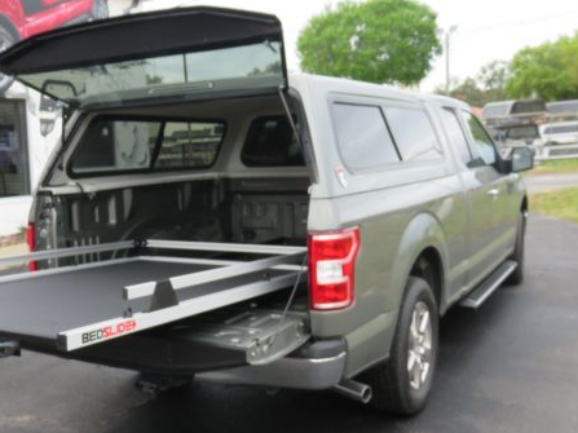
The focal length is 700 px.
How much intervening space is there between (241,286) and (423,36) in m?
42.7

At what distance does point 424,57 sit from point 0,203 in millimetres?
35977

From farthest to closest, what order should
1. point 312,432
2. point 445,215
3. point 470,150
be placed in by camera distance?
point 470,150 > point 445,215 > point 312,432

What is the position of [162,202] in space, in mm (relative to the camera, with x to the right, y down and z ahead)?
(-980, -110, 5319)

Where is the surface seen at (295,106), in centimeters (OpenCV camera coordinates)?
(3, -57, 364)

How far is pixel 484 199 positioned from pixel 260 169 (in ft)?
6.16

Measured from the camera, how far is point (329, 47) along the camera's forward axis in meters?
44.1

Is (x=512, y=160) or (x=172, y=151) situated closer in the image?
(x=172, y=151)

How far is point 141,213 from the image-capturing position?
5.14m

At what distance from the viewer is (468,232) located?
5.42m

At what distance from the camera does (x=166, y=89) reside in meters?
4.19

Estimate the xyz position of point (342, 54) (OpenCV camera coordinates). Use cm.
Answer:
(323, -996, 4354)

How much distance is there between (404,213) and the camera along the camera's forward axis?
404 centimetres

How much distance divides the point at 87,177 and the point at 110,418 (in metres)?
1.68

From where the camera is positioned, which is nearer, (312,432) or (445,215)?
(312,432)

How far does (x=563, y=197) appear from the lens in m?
17.4

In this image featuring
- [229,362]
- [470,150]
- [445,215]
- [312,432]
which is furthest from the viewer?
[470,150]

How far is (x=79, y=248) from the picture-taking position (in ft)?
14.7

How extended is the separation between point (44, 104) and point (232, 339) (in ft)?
36.3

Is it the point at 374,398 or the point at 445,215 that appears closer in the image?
the point at 374,398

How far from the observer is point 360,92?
13.7 ft

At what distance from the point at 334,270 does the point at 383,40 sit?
41131 millimetres

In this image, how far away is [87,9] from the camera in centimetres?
1386
